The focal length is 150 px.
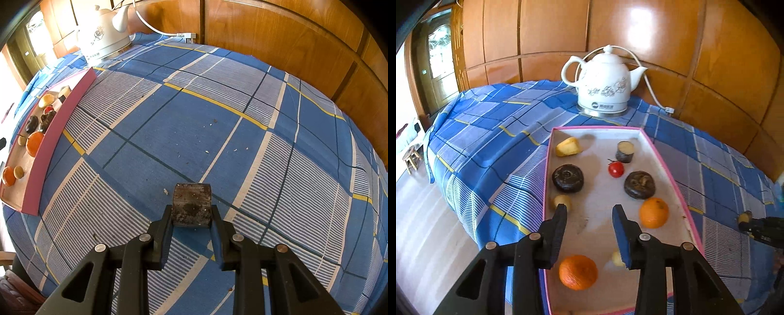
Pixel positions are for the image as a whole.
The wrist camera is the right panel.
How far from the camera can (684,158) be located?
0.977 feet

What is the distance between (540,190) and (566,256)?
9.9cm

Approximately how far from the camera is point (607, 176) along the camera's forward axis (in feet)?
0.788

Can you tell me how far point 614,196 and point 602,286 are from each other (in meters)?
0.128

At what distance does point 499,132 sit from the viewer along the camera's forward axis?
0.296 metres

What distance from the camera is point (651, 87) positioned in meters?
0.444

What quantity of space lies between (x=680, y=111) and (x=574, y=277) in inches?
22.78

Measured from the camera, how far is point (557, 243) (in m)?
0.080

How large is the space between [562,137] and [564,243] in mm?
201

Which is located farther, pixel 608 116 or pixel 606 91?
pixel 608 116

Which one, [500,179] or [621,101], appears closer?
[500,179]

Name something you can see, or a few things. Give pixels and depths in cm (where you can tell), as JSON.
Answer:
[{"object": "white ceramic kettle", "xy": [604, 85], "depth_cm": 32.0}, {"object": "small stool", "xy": [411, 157]}, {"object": "cut brown cylinder", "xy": [624, 151], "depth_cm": 25.1}, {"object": "small tomato", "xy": [616, 169], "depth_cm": 22.6}, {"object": "small yellowish fruit", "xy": [561, 201]}, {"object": "pink-rimmed tray", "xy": [668, 167]}]

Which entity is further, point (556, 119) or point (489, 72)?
point (489, 72)

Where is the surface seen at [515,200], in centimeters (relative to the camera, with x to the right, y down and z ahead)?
(-10.9, 4.6, 19.8)

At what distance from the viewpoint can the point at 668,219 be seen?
0.189m

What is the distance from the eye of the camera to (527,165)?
0.247 m

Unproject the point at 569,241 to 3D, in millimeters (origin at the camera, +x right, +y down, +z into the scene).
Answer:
(-23, 88, 165)

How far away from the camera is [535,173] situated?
22.0 centimetres
